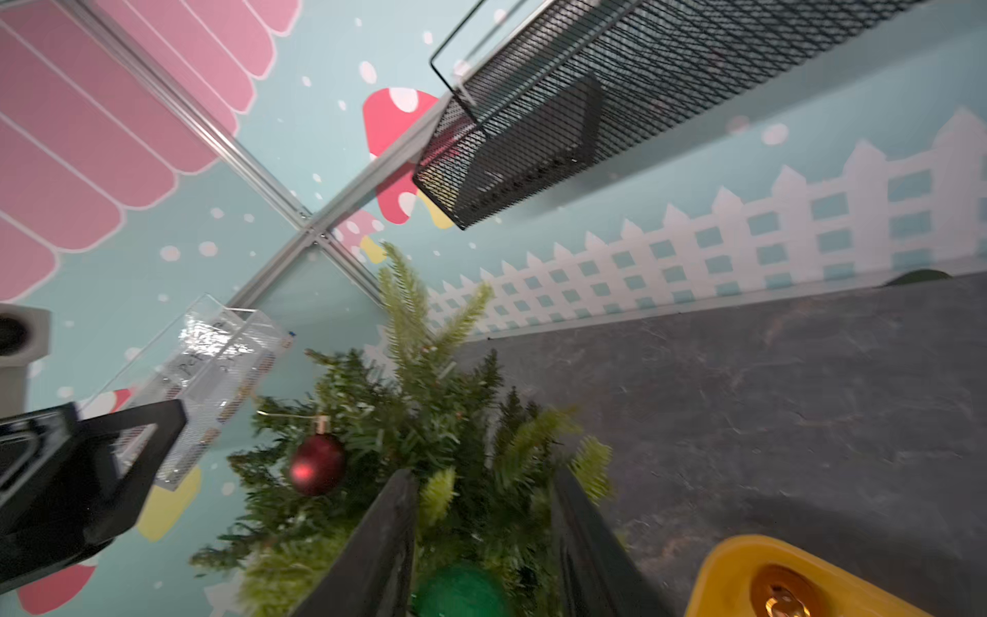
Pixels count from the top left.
(1) The red ornament located at column 316, row 468: left or right of the hand?
Solution: The answer is left.
(2) How far do I need to slide sideways to line up with the yellow tray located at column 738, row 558?
Solution: Maybe 20.8 centimetres to the right.
(3) Along the approach vector, what's the offset from the TCP to the yellow tray?
Solution: About 10.6 centimetres, forward only.
(4) How far past the fingertips, in the pointing direction, is the red ornament located at column 316, row 468?
Solution: I'd say 5.6 centimetres.
(5) in gripper frame, up/down to the yellow tray?
Solution: 21.9 centimetres down in the tool frame.
